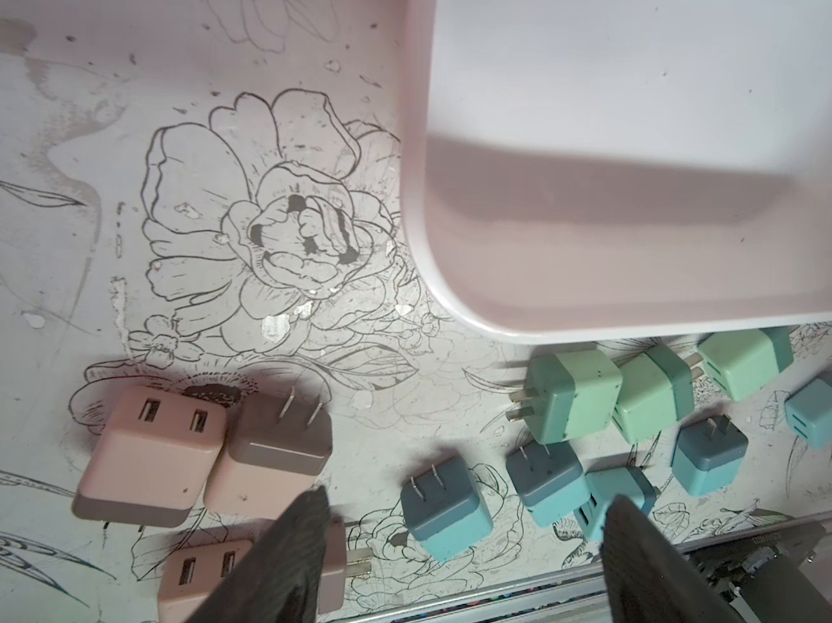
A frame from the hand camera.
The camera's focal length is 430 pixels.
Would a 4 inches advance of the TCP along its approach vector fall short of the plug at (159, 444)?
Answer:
No.
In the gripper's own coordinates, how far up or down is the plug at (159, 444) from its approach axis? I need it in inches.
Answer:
Down by 1.5 inches.
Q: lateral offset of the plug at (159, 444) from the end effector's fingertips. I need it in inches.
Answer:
Left by 4.6 inches.
